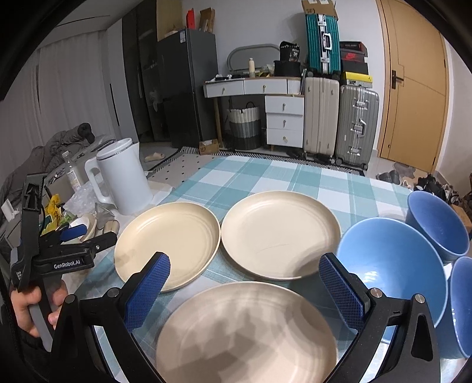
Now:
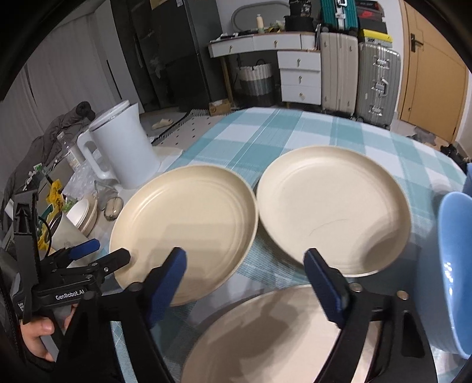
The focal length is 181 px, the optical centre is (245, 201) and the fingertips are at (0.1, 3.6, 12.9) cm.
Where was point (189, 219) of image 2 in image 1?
[175, 240]
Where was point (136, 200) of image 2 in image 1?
[133, 225]
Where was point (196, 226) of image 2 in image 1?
[179, 245]
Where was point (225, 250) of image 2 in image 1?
[196, 261]
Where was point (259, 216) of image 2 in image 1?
[221, 240]
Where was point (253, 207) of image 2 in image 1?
[218, 234]
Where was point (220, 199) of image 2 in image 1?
[197, 227]
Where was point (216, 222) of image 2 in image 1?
[193, 243]
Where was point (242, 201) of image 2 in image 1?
[213, 229]
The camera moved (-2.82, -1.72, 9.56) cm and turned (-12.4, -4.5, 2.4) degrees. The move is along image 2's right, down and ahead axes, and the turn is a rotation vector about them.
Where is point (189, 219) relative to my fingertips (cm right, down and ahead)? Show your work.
In image 1: (175, 240)
Lens distortion: too large to triangulate
Depth by eye ~ 20.9 cm
Right of the camera ~ -6.7 cm
Down from the camera ~ 2.2 cm
From the fingertips = (right, down, depth) - fingertips = (-6.7, 2.2, 20.9) - (0.1, 3.6, 12.9) = (-6.8, -1.4, 8.0) cm
Between the fingers? no
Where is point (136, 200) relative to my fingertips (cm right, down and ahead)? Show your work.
In image 1: (133, 225)
Lens distortion: too large to triangulate
Depth by eye ~ 23.2 cm
Right of the camera ~ -16.0 cm
Down from the camera ~ -0.3 cm
From the fingertips = (right, down, depth) - fingertips = (-16.0, -0.3, 23.2) - (0.1, 3.6, 12.9) = (-16.1, -3.9, 10.3) cm
Between the fingers? no
